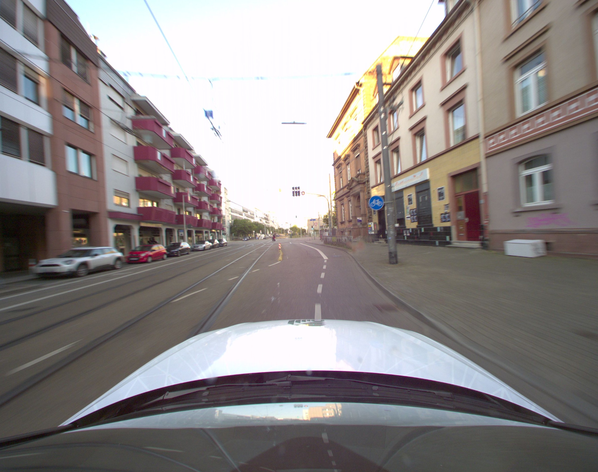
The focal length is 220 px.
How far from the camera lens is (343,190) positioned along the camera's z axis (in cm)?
2899

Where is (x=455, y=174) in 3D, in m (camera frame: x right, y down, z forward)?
(7.71, -3.03, 11.34)

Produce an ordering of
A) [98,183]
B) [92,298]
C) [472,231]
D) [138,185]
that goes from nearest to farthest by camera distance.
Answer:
[92,298] < [472,231] < [98,183] < [138,185]

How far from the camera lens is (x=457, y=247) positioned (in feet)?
36.1

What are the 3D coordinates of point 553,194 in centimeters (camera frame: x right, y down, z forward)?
(835, -134, 745)

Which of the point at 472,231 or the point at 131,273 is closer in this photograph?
the point at 472,231

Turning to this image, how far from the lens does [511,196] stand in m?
8.80

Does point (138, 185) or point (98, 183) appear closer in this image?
point (98, 183)

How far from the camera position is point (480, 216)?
10.4 metres

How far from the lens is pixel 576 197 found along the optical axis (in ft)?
22.7

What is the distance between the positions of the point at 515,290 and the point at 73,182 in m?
21.6

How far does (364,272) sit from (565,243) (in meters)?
6.37

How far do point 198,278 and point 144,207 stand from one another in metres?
15.9

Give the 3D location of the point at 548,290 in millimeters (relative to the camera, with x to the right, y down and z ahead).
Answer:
(5041, 1123, 4592)

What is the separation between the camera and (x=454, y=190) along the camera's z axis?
461 inches

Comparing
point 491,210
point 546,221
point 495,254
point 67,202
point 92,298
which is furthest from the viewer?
point 67,202

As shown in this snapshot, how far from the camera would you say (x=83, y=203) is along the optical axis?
582 inches

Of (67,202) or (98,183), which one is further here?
(98,183)

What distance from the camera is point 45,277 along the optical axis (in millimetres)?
10745

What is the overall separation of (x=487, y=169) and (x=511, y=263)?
4639mm

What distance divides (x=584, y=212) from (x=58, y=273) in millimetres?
20966

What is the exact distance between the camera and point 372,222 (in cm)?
2114

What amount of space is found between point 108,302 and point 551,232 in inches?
544
